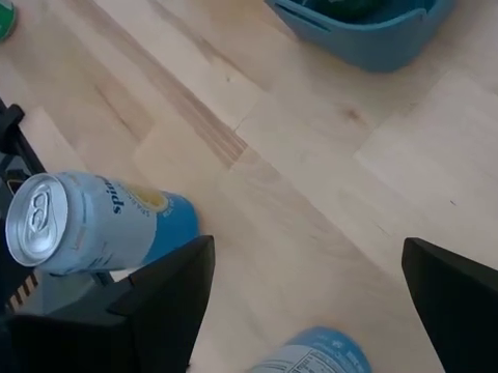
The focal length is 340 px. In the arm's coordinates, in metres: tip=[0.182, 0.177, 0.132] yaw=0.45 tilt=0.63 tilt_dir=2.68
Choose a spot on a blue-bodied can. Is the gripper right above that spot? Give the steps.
Blue-bodied can: at (91, 223)
Where the gripper would land: (376, 237)
Error right in the picture: about -0.144 m
Error up in the picture: about 0.010 m
Picture right, in the arm's axes = (cos(yaw), sin(yaw)) = (cos(0.45), sin(0.45)) = (0.900, 0.435)
Picture up, in the arm's axes = (-sin(yaw), cos(yaw)) = (-0.435, 0.900)
Move = error right * picture right + error up * picture up = -0.144 * (0.900, 0.435) + 0.010 * (-0.435, 0.900) = (-0.134, -0.054) m
Target = tip + move = (0.182, 0.177) + (-0.134, -0.054) = (0.048, 0.123) m
Distance to move = sqrt((-0.134)^2 + (-0.054)^2) = 0.144 m
Lined up (within 0.02 m)? 0.144 >= 0.02, so no
